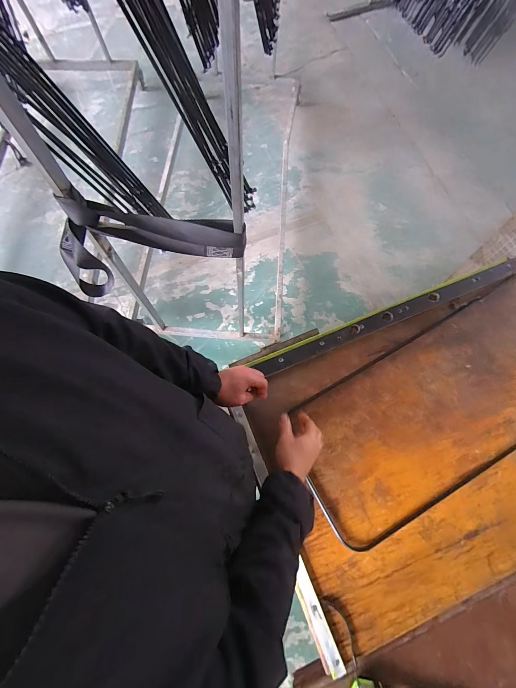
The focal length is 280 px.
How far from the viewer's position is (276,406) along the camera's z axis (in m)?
0.70

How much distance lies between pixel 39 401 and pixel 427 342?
82.0 cm

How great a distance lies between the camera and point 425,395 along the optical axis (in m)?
0.71

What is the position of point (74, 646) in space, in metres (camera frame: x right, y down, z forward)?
(-0.101, 0.166, 0.156)

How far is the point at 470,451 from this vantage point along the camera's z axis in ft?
2.22

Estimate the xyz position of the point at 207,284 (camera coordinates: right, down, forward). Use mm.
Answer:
(-292, -347, 1649)

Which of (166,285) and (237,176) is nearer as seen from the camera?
(237,176)

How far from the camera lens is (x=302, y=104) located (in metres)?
2.10

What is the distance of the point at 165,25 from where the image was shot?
1.998 ft

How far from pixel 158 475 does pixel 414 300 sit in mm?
791

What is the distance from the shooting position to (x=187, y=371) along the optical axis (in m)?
0.53

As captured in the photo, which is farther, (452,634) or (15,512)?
(452,634)

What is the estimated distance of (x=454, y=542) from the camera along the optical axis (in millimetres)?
626

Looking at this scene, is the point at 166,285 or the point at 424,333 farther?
the point at 166,285

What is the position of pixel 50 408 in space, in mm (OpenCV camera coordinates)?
(-151, 47, 207)

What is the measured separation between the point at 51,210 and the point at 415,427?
2.31 metres

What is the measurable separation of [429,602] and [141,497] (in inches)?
27.94

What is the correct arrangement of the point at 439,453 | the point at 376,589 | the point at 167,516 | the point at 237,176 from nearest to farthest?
the point at 167,516 → the point at 237,176 → the point at 376,589 → the point at 439,453

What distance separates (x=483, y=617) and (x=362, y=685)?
28.0 centimetres

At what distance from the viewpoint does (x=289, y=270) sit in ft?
5.49

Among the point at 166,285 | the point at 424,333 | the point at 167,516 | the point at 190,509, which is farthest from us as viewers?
the point at 166,285

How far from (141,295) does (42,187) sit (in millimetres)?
1555

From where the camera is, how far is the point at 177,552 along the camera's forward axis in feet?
0.79
